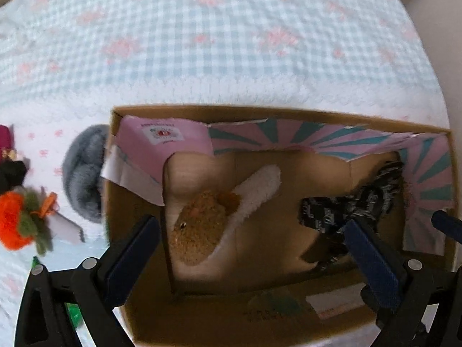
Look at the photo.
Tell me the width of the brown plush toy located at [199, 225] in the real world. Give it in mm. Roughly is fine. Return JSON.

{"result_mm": 40}

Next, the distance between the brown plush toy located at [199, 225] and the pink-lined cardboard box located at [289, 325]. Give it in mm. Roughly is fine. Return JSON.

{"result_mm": 109}

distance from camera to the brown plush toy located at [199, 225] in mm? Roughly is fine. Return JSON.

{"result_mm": 166}

